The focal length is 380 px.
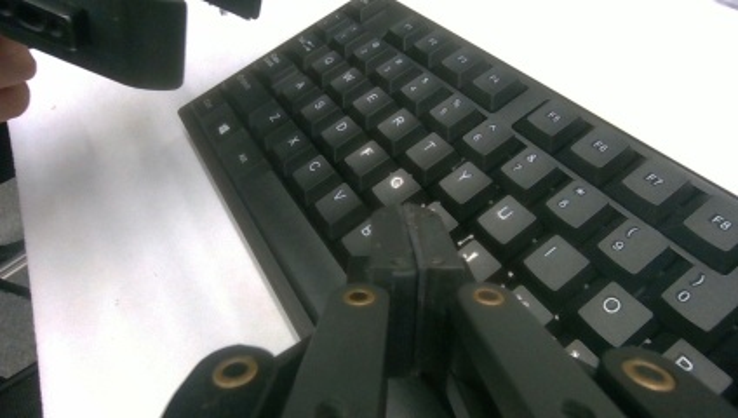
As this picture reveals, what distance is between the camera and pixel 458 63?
15.9cm

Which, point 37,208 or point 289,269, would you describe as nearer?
point 289,269

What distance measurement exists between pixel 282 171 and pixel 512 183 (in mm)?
88

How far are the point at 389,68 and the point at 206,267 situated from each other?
4.56 inches

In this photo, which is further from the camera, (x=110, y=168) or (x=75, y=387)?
(x=110, y=168)

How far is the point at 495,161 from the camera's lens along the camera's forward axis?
0.436 feet

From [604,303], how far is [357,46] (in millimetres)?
152

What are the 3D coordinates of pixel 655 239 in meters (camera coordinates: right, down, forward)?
(0.080, 0.009, 0.105)

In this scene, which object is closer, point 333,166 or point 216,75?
point 333,166

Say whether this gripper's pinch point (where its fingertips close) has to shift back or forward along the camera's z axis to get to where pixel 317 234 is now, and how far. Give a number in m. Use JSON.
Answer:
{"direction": "forward", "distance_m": 0.021}

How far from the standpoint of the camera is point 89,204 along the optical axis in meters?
0.191

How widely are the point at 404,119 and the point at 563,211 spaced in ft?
0.222

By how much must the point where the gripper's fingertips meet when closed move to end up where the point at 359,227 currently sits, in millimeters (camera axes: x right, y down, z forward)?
(-12, 0, 17)

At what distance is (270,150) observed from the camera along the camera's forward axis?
16.1 centimetres

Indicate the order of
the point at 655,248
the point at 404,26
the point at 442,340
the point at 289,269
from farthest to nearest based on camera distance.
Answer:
the point at 404,26 → the point at 289,269 → the point at 655,248 → the point at 442,340

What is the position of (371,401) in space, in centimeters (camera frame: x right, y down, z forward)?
(0.0, 2.4, 4.7)

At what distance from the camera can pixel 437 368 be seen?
3.08 inches

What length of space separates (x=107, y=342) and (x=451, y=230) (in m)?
0.140

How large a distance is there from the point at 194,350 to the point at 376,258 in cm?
9.9

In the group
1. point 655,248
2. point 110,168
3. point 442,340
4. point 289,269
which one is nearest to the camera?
point 442,340

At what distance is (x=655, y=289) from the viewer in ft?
0.327

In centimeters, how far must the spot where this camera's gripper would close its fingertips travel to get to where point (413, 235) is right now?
2.4

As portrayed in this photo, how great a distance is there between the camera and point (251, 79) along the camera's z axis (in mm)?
189

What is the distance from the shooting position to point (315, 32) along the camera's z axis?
0.201m

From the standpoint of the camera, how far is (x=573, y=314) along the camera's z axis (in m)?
0.101

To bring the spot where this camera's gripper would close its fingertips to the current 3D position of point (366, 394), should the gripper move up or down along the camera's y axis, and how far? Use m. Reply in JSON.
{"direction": "down", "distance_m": 0.017}

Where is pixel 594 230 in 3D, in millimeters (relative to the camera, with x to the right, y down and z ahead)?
(68, 7, 113)
